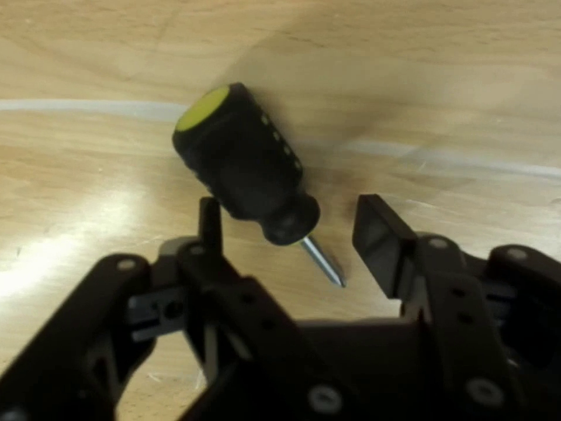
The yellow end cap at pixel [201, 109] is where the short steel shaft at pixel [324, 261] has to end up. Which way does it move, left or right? left
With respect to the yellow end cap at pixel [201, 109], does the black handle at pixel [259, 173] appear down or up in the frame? down
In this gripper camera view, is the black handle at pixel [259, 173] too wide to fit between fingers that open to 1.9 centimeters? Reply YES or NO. YES
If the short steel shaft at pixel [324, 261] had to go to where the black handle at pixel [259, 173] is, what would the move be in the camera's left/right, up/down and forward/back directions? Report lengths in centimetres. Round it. 3 centimeters to the left; 4 centimeters up; 3 centimeters back
